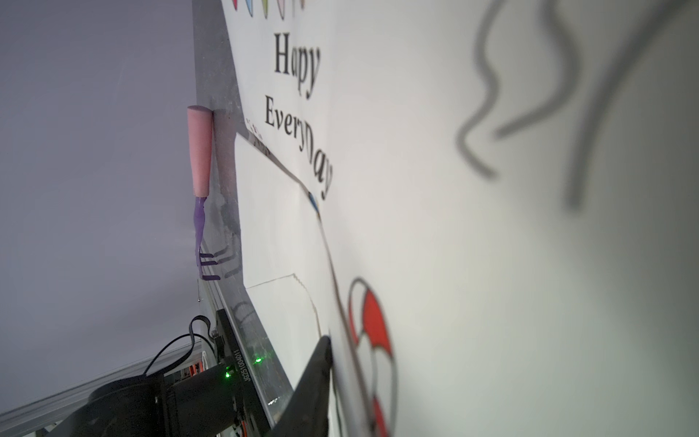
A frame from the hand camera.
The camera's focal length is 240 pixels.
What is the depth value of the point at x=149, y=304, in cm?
I'd say 49.3 cm.

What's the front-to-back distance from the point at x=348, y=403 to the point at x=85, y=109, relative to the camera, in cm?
Estimated 24.1 cm.

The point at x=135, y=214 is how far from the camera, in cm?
Around 41.7 cm.

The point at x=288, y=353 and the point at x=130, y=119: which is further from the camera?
The more distant is the point at x=130, y=119.

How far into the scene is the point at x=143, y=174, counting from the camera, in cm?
I'd say 39.6 cm.

